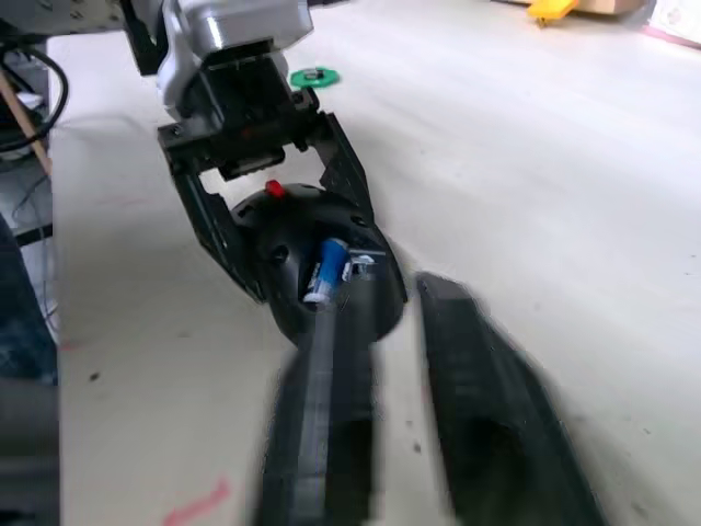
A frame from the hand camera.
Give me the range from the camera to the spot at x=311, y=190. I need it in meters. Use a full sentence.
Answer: The range from the camera to the spot at x=311, y=190 is 0.215m.
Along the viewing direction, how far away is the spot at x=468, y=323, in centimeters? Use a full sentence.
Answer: The spot at x=468, y=323 sits 7.5cm from the camera.
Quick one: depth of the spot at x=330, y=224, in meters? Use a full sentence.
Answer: In this image, the depth of the spot at x=330, y=224 is roughly 0.190m.
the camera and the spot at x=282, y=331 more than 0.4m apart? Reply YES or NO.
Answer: NO
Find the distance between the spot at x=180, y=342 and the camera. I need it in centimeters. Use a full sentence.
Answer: The spot at x=180, y=342 has a depth from the camera of 17.8cm.
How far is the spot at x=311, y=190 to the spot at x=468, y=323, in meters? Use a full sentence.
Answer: The segment joining the spot at x=311, y=190 and the spot at x=468, y=323 has a length of 0.152m.
